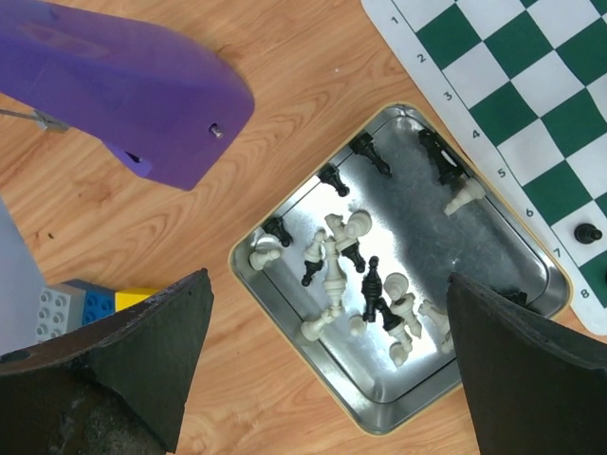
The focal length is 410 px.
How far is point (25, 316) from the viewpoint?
428mm

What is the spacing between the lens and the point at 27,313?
43.2 centimetres

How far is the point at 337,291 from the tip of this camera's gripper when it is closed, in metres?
0.188

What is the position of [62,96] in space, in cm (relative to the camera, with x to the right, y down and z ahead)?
(-12.7, -6.9, 22.5)

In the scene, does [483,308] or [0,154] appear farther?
[0,154]

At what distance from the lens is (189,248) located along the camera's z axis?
388mm

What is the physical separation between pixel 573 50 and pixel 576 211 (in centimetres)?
11.9

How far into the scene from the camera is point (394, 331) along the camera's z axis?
32.3cm

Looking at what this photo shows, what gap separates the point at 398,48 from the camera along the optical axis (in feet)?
1.059

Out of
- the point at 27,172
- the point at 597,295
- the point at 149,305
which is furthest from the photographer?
the point at 27,172

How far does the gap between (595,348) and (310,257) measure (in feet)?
0.853

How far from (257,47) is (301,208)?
0.143 metres

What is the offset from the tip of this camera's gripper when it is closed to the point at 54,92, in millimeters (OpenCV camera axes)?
(-138, -89, 72)

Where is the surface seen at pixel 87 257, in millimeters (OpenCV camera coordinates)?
(-213, 30, 419)

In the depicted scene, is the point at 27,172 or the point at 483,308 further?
the point at 27,172

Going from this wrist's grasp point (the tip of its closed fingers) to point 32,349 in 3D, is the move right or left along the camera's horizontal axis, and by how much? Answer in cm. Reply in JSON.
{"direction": "left", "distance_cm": 6.2}

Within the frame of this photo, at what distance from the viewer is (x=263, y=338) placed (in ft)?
1.224

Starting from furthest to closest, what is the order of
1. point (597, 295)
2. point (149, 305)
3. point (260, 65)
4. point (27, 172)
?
point (27, 172)
point (260, 65)
point (597, 295)
point (149, 305)

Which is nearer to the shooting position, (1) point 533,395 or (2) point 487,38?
(1) point 533,395

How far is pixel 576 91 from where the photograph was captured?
28.8cm

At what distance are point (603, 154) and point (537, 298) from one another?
4.60 inches

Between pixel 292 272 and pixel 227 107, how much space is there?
146 millimetres

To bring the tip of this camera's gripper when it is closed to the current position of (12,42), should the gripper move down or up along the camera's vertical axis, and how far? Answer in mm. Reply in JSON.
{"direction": "up", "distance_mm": 102}

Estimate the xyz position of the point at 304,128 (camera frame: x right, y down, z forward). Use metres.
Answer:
(0.002, -0.084, 0.350)

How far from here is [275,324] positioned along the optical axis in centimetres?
31.1

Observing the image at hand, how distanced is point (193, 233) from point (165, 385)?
285mm

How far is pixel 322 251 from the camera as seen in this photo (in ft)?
1.127
